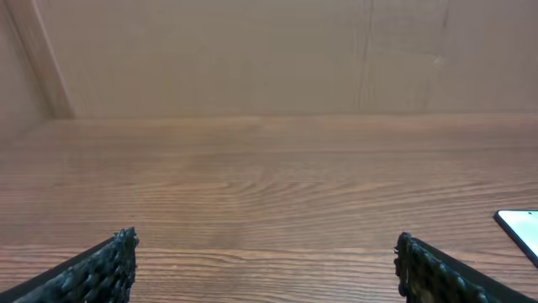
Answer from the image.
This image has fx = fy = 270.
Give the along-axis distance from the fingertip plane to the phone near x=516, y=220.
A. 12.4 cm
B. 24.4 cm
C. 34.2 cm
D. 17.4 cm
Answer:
D. 17.4 cm
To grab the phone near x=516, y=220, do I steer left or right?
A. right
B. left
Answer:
A. right
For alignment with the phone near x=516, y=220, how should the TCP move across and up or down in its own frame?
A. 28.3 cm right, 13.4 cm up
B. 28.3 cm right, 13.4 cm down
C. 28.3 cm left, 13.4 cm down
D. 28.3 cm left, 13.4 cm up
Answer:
B. 28.3 cm right, 13.4 cm down
